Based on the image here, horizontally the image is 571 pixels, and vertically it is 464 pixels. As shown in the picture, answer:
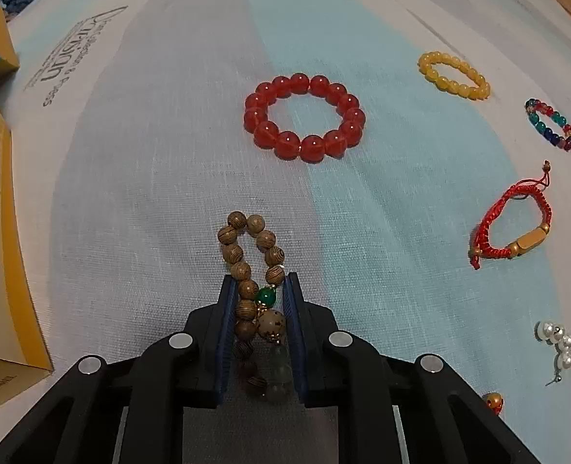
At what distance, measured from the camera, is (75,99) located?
185 mm

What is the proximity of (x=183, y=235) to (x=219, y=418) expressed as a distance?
8.4 centimetres

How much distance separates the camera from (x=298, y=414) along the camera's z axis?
103 millimetres

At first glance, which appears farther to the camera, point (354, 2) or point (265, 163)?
point (354, 2)

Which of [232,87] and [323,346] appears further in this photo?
[232,87]

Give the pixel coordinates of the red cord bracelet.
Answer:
(513, 219)

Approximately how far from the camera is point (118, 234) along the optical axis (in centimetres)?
13.4

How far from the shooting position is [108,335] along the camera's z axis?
112 millimetres

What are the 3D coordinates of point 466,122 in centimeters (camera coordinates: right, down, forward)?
(13.1, -7.5, 17.4)

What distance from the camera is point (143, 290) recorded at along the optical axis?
0.122 meters

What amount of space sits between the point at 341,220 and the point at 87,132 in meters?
0.176

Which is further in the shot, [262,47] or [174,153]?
[262,47]

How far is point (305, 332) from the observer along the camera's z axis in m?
0.085

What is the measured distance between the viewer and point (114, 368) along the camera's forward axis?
6.7 centimetres

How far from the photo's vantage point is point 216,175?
0.489ft

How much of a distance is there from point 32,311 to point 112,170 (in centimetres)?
9.4

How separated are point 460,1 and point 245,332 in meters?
0.598

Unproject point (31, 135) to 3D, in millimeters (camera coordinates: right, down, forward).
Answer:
(-204, -76, 168)
